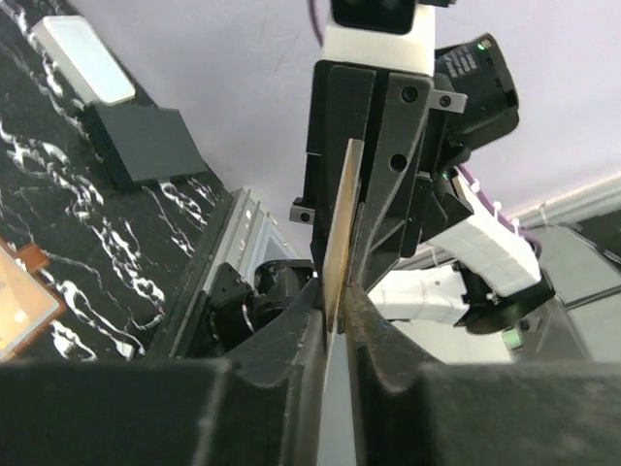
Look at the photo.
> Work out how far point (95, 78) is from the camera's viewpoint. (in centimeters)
The camera is 51.7 cm from point (95, 78).
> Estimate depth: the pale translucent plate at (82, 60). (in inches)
About 20.0 in from the camera.
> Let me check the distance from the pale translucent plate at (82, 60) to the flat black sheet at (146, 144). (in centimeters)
About 11.4 cm apart.
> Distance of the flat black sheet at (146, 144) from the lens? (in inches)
It's about 21.2 in away.
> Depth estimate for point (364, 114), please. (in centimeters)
19.9 cm, roughly.
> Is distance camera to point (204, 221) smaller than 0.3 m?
Nope.
